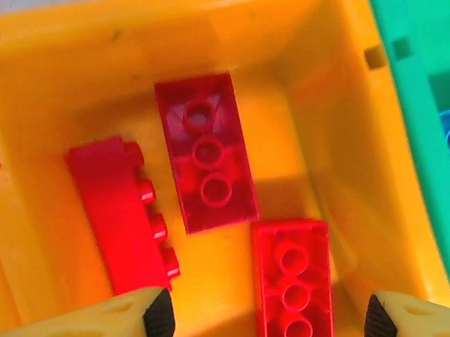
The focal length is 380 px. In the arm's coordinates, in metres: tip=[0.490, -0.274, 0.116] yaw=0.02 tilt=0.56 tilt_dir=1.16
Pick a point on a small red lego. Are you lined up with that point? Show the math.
Small red lego: pixel (131, 233)
Going straight down, the gripper lands at: (219, 249)
Gap right in the picture ≈ -0.038 m
Gap up in the picture ≈ 0.012 m
Picture right, in the arm's axes = (cos(yaw), sin(yaw)) = (cos(0.02), sin(0.02)) = (1.000, 0.020)
Picture up, in the arm's axes = (-sin(yaw), cos(yaw)) = (-0.020, 1.000)
Move = gap right × picture right + gap up × picture up = -0.038 × (1.000, 0.020) + 0.012 × (-0.020, 1.000) = (-0.038, 0.011) m
New position = tip + move = (0.490, -0.274) + (-0.038, 0.011) = (0.452, -0.263) m
Distance to move = √((-0.038)² + 0.011²) = 0.040 m
Lined up (within 0.02 m)? 0.040 ≥ 0.02, so no
